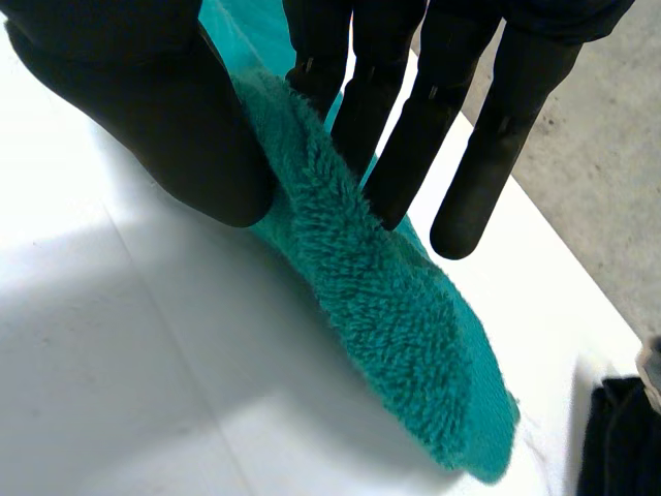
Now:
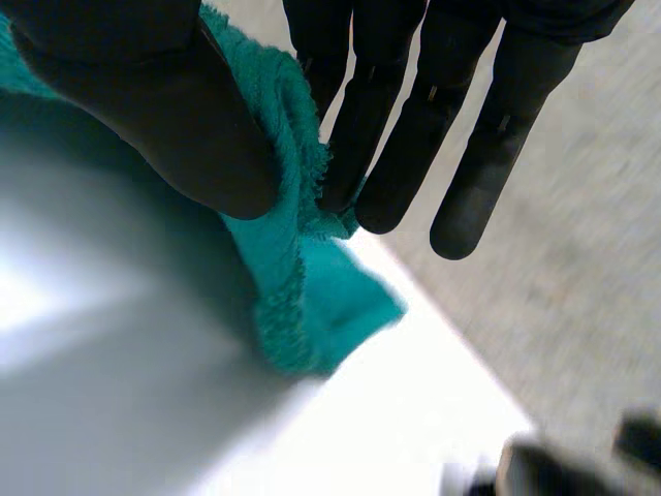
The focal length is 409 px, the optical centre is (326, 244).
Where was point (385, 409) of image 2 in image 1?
[526, 306]
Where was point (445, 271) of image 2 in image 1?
[580, 205]
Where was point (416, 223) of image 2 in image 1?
[554, 157]
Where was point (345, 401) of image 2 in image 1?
[495, 292]
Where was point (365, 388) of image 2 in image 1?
[509, 286]
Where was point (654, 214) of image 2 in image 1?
out of view
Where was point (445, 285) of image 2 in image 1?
[579, 219]
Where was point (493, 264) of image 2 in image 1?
[636, 199]
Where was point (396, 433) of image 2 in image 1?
[535, 325]
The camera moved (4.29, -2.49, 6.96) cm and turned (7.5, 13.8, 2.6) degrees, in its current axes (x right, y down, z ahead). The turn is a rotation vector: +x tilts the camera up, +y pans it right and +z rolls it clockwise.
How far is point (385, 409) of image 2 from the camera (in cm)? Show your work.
In image 1: (526, 306)
Lens distortion: small
Without the rotation = (526, 306) rotated by (-7.5, -13.8, -2.6) degrees = (422, 348)
Shift in y = 348 - 409 = -61 px
Pixels from centre = 348 - 244 = 104 px
Depth = (focal length * move down - pixels from centre * move ahead) / shift = (409 * (-2.49) - 104 * 6.96) / (-61) = (-1018.41 - 723.84) / (-61) = -1742.25 / (-61) = 28.6 cm
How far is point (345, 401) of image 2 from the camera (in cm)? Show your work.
In image 1: (495, 292)
Lens distortion: small
Without the rotation = (495, 292) rotated by (-7.5, -13.8, -2.6) degrees = (394, 337)
Shift in y = 337 - 401 = -64 px
Pixels from centre = 337 - 244 = 93 px
Depth = (focal length * move down - pixels from centre * move ahead) / shift = (409 * (-2.49) - 93 * 6.96) / (-64) = (-1018.41 - 647.28) / (-64) = -1665.69 / (-64) = 26.0 cm
